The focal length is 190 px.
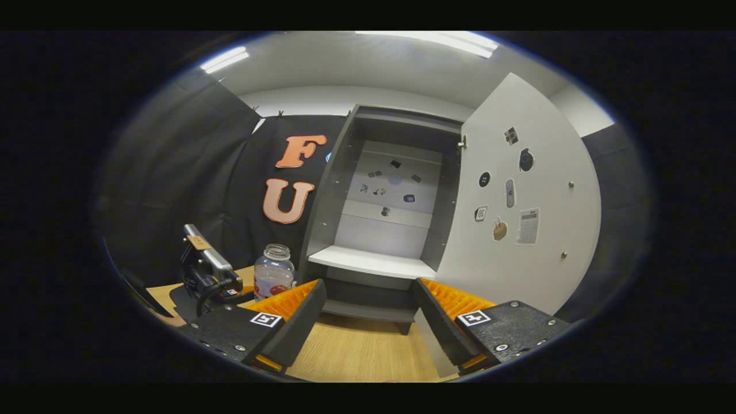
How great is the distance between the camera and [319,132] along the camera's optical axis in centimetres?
110.2

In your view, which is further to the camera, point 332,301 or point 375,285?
point 375,285

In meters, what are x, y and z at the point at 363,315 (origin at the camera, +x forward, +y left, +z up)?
(0.542, 0.021, -0.412)

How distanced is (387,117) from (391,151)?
272 millimetres

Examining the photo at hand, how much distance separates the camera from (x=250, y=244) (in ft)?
3.490

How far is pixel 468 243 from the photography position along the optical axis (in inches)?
14.28

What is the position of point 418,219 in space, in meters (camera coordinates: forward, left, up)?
(0.807, -0.223, -0.043)

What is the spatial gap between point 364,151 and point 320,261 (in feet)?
2.072

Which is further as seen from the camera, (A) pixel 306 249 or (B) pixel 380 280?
(B) pixel 380 280

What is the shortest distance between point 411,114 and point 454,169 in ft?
0.942

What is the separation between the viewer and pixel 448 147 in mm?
724

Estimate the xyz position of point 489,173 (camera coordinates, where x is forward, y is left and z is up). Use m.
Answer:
(0.325, -0.258, 0.092)

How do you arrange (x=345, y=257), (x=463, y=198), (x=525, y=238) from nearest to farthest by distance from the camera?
(x=525, y=238) → (x=463, y=198) → (x=345, y=257)

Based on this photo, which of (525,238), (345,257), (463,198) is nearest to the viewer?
(525,238)

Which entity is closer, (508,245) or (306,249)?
(508,245)

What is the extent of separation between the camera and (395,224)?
81.2 cm

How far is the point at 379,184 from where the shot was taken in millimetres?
842

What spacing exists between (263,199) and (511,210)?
4.169 ft

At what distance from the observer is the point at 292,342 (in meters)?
0.065

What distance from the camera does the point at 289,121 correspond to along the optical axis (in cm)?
113.7

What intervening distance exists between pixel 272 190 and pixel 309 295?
1.156m

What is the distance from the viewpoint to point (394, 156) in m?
0.862

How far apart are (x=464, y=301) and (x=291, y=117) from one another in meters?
1.521
